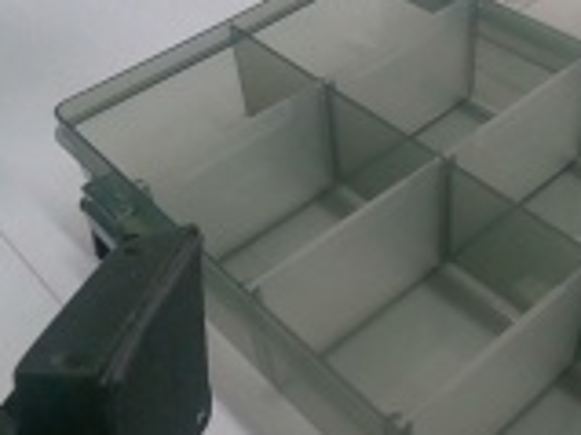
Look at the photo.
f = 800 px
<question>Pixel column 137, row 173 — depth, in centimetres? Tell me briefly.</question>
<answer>Pixel column 137, row 173 sits 26.3 cm from the camera.</answer>
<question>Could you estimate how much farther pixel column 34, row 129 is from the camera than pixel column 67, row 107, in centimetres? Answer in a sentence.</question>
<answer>The range offset of pixel column 34, row 129 beyond pixel column 67, row 107 is 6.9 cm.</answer>
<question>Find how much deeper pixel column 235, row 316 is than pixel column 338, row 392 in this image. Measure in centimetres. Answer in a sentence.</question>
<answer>With pixel column 338, row 392 set to zero depth, pixel column 235, row 316 sits at 2.9 cm.</answer>
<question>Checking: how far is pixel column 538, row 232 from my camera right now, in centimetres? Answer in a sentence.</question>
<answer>The photo places pixel column 538, row 232 at a depth of 18.7 cm.</answer>
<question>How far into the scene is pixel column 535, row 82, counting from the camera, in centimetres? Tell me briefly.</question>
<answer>Pixel column 535, row 82 is at a depth of 25.5 cm.</answer>
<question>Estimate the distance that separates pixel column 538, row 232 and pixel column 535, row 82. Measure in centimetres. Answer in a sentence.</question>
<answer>The direct distance between pixel column 538, row 232 and pixel column 535, row 82 works out to 8.5 cm.</answer>
